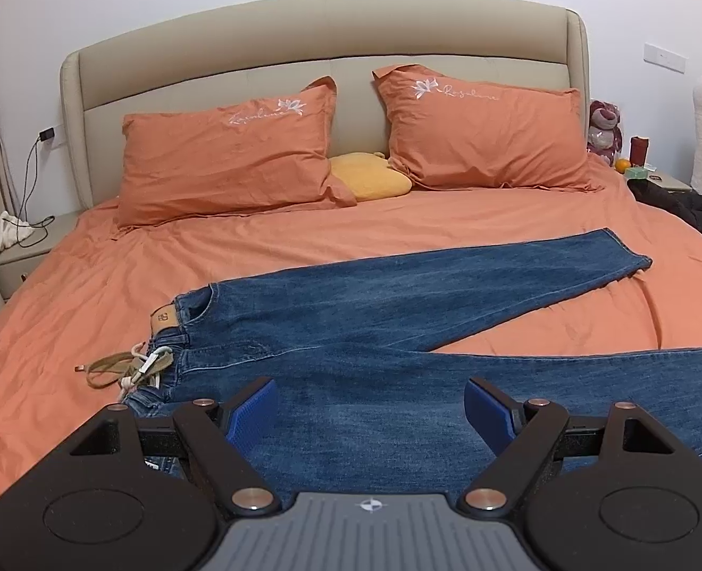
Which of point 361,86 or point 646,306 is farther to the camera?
point 361,86

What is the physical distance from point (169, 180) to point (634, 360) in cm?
112.8

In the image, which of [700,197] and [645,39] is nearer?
[700,197]

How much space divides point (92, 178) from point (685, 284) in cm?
181.7

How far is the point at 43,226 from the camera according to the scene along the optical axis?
4.194 feet

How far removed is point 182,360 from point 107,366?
0.141 m

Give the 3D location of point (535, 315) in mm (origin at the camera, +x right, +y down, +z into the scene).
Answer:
(293, 48, 575)

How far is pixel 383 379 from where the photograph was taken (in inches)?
18.49

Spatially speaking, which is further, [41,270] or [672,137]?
[672,137]

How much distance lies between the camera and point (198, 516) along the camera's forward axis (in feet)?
0.174

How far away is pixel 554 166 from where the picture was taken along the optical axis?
3.389ft

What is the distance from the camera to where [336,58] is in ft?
3.721

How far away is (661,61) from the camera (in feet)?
3.914

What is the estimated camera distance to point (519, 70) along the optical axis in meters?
1.163

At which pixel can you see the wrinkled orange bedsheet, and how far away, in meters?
(76, 295), 0.699 meters

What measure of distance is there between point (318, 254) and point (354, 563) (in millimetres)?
743

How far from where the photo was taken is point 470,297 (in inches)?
24.01

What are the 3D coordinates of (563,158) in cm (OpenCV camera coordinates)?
(64.9, -39.2, 102.9)
